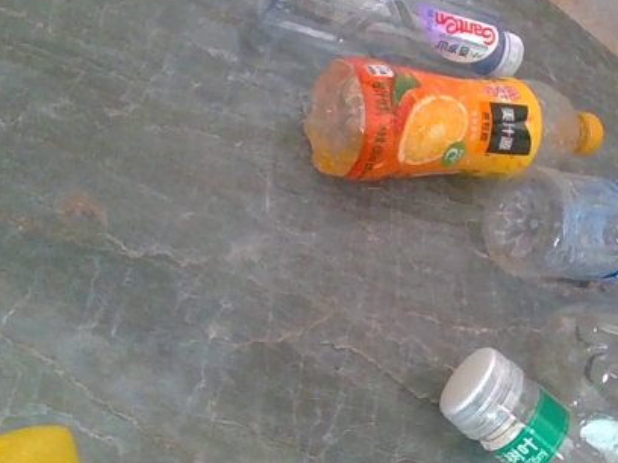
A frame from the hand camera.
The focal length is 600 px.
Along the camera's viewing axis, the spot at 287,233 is 0.306 meters out.
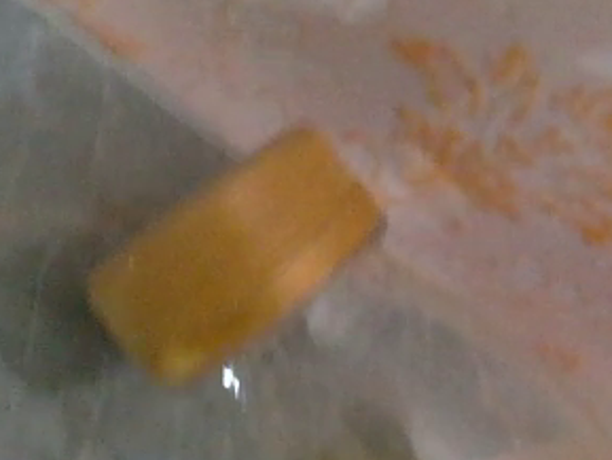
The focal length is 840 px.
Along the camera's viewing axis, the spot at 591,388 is 0.199 meters out.
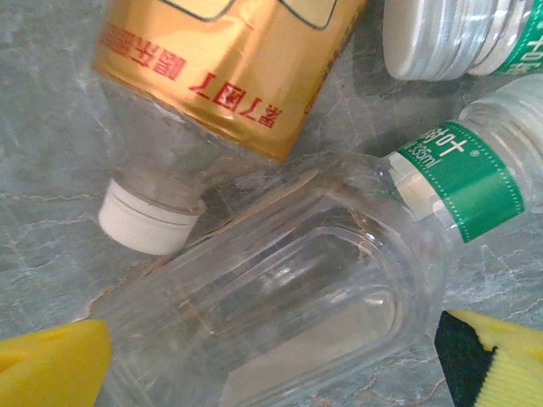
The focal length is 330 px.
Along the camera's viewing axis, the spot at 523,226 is 0.139 meters out.
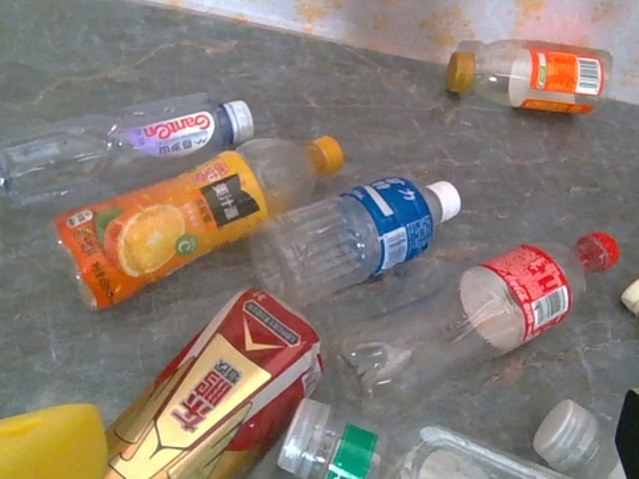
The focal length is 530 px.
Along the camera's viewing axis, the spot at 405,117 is 0.503 meters out.
